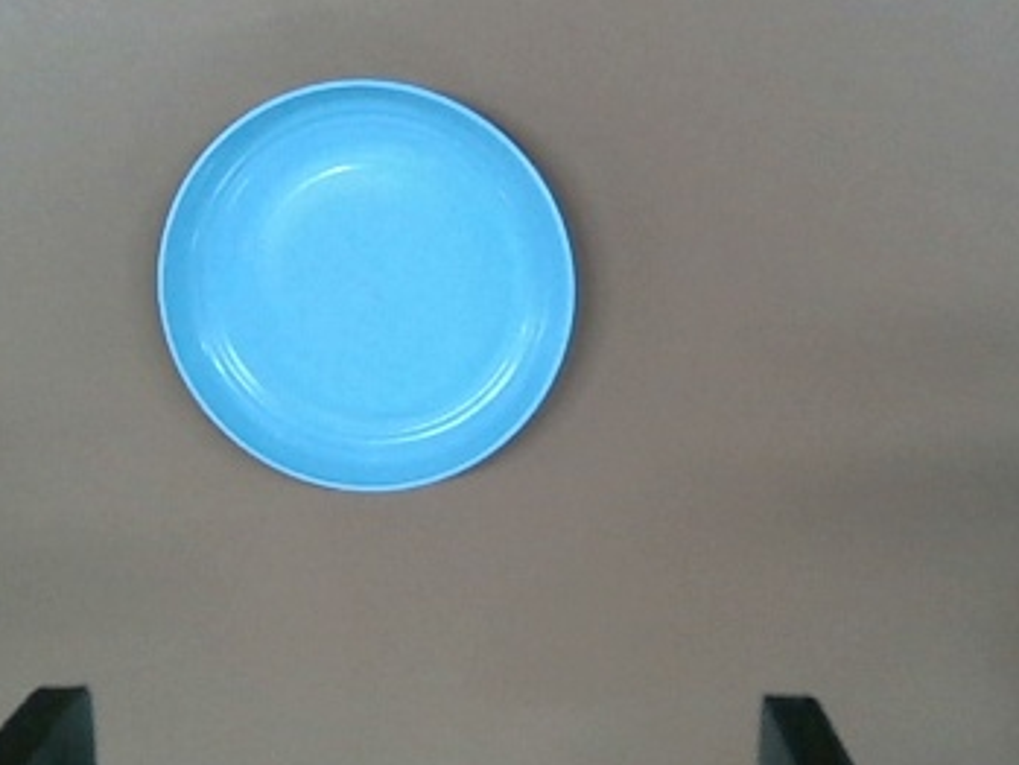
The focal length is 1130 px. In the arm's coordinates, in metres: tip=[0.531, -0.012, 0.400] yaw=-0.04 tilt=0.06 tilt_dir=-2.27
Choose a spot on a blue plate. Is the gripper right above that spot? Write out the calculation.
Blue plate: at (366, 249)
Going straight down, the gripper lands at: (511, 301)
Gap right in the picture ≈ -0.071 m
Gap up in the picture ≈ 0.026 m
Picture right, in the arm's axes = (cos(yaw), sin(yaw)) = (cos(-0.04), sin(-0.04)) = (0.999, -0.040)
Picture up, in the arm's axes = (-sin(yaw), cos(yaw)) = (0.040, 0.999)
Move = gap right × picture right + gap up × picture up = -0.071 × (0.999, -0.040) + 0.026 × (0.040, 0.999) = (-0.070, 0.029) m
New position = tip + move = (0.531, -0.012) + (-0.070, 0.029) = (0.461, 0.017) m
Length of the move = √((-0.070)² + 0.029²) = 0.076 m
Lined up (within 0.02 m)? 0.076 ≥ 0.02, so no
